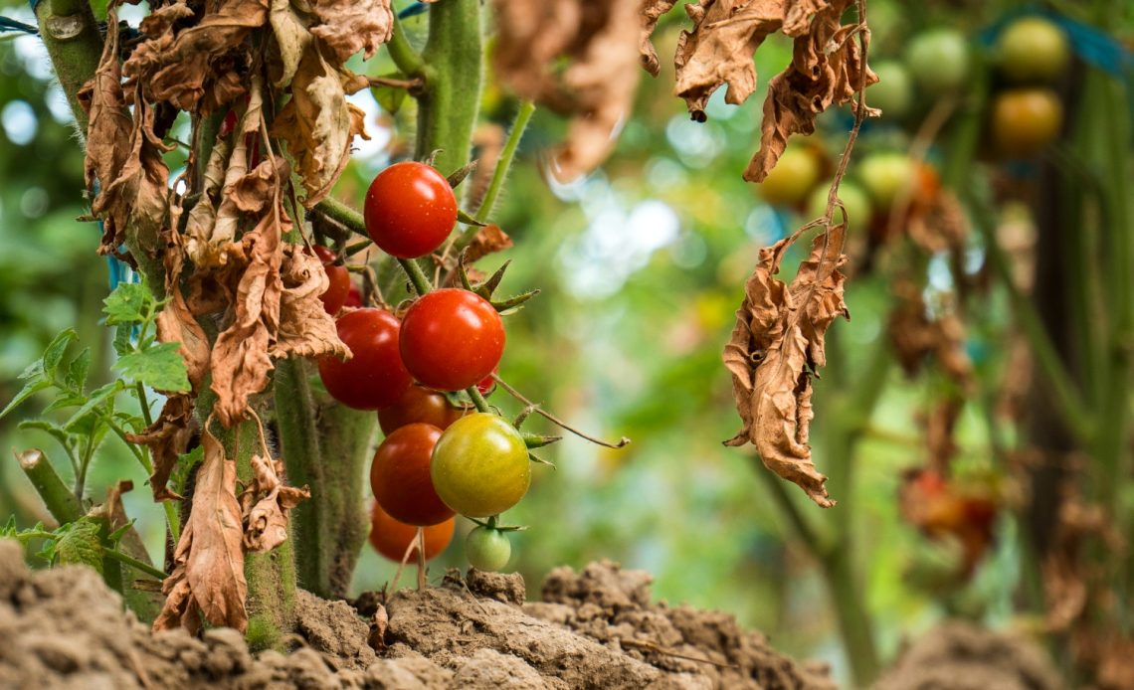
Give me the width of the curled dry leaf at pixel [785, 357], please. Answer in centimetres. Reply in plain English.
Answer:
The estimated width of the curled dry leaf at pixel [785, 357] is 3.4 cm.
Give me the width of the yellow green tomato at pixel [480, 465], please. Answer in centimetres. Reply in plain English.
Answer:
The estimated width of the yellow green tomato at pixel [480, 465] is 3.3 cm.
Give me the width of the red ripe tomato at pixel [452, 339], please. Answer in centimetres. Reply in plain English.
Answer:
The estimated width of the red ripe tomato at pixel [452, 339] is 3.6 cm.
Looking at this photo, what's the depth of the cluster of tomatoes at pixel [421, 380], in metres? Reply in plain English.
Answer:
The depth of the cluster of tomatoes at pixel [421, 380] is 0.589 m.
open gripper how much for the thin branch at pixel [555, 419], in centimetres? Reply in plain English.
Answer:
In reality, the thin branch at pixel [555, 419] is 0.2 cm wide.
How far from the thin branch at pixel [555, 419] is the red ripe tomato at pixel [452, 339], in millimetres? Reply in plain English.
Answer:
The distance of the red ripe tomato at pixel [452, 339] from the thin branch at pixel [555, 419] is about 49 mm.
